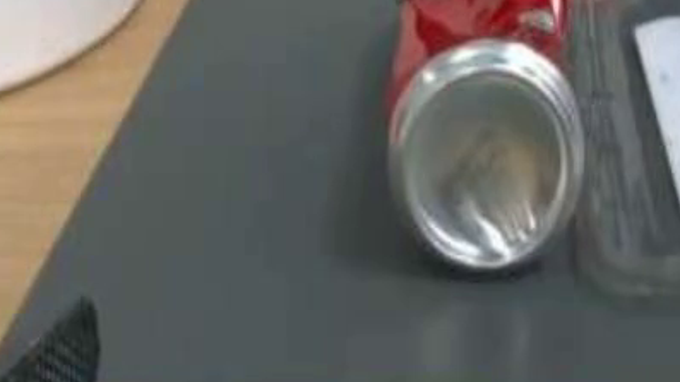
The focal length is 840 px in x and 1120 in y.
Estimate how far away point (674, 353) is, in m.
0.22
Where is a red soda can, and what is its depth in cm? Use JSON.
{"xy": [487, 77], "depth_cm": 22.4}
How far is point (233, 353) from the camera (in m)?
0.23
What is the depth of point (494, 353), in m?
0.23
